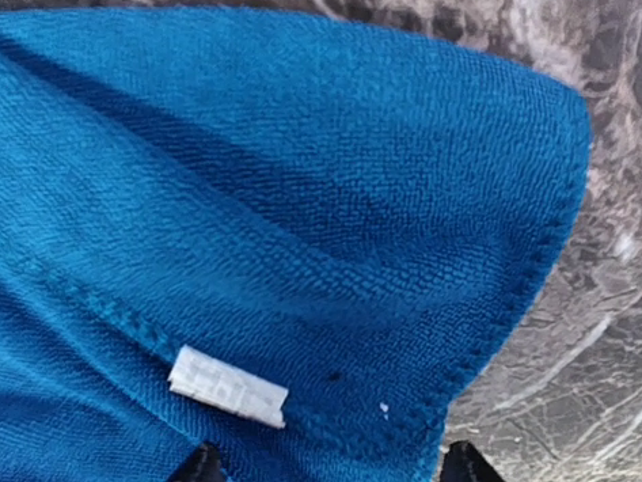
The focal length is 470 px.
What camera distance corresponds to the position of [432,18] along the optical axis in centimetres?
8.5

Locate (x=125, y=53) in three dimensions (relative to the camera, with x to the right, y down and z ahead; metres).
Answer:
(-0.036, -0.034, 0.076)

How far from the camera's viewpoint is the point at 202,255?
0.280 ft

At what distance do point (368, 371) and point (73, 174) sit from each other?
0.07 m

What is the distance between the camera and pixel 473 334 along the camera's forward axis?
0.10 metres

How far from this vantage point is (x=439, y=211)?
9.3 centimetres

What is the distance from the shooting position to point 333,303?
9.3 centimetres

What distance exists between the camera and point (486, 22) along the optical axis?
0.283 feet

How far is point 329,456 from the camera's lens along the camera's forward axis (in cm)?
9.9

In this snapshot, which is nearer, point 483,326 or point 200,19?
point 200,19

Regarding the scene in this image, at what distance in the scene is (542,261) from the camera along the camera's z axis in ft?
0.32

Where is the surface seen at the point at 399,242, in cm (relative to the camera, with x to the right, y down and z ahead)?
(1.6, 0.0, 9.3)

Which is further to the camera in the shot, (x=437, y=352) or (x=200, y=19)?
(x=437, y=352)

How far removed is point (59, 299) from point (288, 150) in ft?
0.18

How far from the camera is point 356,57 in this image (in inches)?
3.20

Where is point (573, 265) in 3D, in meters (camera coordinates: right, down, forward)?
(0.063, 0.006, 0.105)

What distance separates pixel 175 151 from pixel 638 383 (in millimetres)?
149

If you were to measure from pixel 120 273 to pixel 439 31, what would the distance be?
0.262 feet
